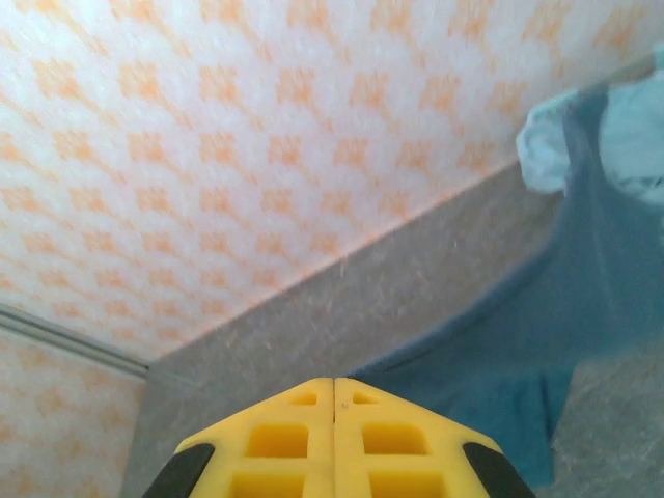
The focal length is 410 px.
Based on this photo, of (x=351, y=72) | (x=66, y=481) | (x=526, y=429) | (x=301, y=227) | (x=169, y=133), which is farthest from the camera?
(x=66, y=481)

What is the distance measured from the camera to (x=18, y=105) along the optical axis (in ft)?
1.625

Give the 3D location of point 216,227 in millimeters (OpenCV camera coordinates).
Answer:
(-198, -30, 669)

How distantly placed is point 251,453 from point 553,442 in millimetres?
425

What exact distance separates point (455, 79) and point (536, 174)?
0.165 metres

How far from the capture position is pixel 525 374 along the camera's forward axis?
43.1 centimetres

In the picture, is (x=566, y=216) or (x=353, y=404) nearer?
(x=353, y=404)

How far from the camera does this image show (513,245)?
0.530 meters

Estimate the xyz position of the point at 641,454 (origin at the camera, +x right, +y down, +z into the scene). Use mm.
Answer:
(265, 182, 349)

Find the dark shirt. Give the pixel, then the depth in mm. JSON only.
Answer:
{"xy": [591, 301], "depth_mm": 426}

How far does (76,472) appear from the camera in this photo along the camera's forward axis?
75.4 cm

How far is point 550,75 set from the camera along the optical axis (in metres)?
0.524

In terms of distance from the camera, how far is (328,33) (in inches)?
18.40

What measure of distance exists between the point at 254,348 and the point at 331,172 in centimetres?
35.0

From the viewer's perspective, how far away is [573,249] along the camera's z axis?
458 millimetres

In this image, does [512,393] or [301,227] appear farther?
[301,227]

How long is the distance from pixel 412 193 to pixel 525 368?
1.031 feet

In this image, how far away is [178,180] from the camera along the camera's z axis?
0.595m
